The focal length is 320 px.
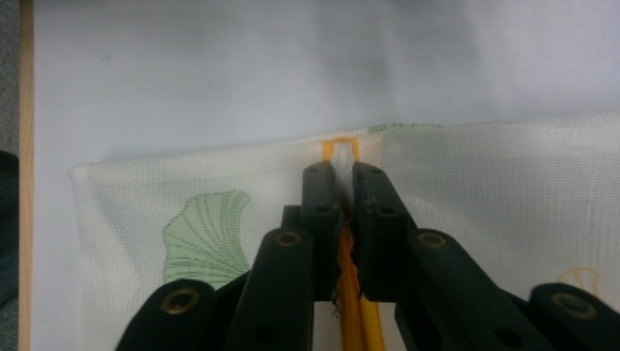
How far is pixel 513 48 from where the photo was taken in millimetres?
125

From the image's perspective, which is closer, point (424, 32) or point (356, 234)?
point (356, 234)

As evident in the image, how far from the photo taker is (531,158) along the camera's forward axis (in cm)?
11.5

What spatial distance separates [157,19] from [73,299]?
0.113m

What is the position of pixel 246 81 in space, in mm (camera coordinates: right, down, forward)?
(-25, -38, 126)

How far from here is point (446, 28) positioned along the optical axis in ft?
0.416

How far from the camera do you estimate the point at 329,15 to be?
0.129 meters

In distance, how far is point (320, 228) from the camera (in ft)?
0.241

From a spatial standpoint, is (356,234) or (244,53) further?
(244,53)

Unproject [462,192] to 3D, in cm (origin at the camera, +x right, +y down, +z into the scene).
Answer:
(5.1, 0.5, 10.5)

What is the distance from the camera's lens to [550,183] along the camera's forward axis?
11.4 centimetres

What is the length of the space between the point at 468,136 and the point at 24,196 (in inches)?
6.75

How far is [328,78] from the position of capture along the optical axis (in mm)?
126

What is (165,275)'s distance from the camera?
118 millimetres

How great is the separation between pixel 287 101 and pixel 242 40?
32 mm

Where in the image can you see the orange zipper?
(353, 291)

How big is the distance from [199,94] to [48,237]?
0.257 ft

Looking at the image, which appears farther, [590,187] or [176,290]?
[590,187]
